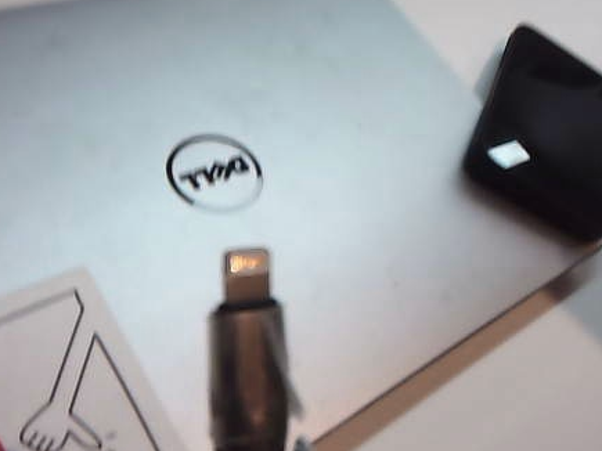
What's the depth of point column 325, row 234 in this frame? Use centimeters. about 26.6cm
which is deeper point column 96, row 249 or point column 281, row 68 point column 281, row 68
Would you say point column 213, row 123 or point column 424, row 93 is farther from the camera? point column 424, row 93
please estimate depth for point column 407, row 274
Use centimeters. about 26.7cm
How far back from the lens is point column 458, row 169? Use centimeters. about 31.0cm
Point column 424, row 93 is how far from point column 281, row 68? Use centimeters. about 7.9cm
